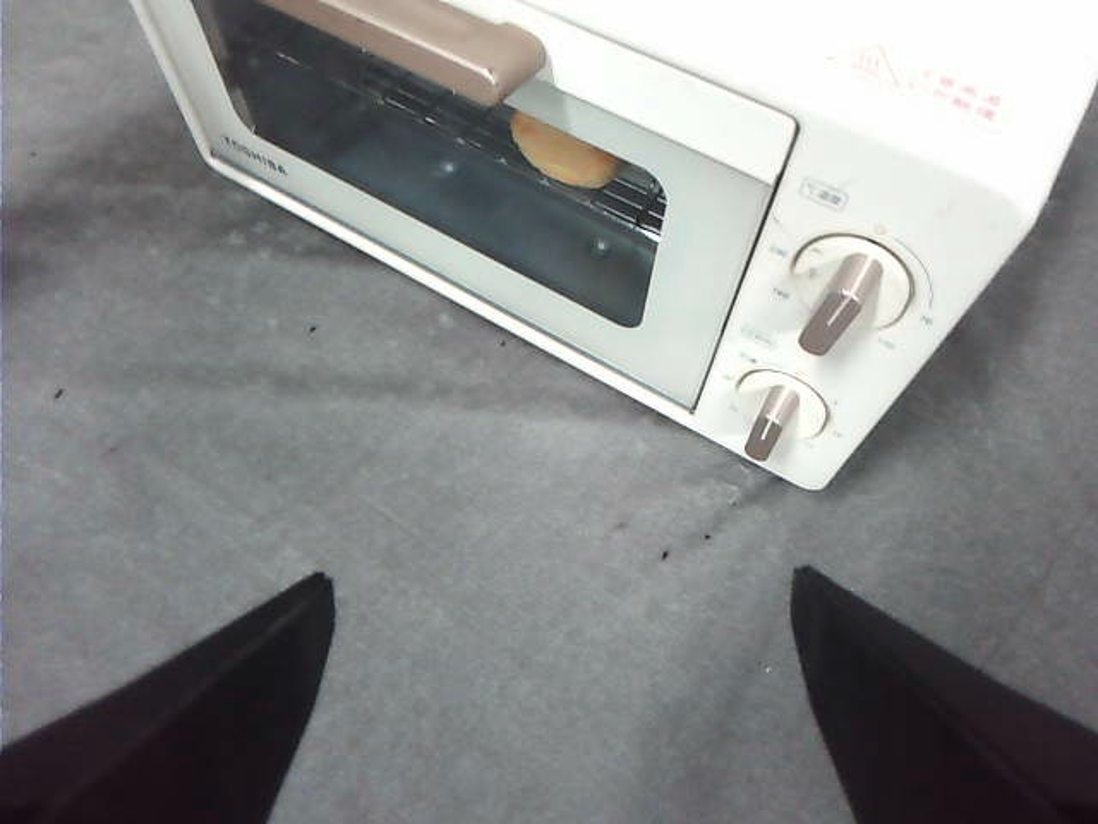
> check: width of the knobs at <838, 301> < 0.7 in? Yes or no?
No.
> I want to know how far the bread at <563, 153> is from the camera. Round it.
30 cm.
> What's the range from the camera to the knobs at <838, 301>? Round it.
23 cm.
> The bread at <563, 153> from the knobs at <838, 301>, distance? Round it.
13 cm.
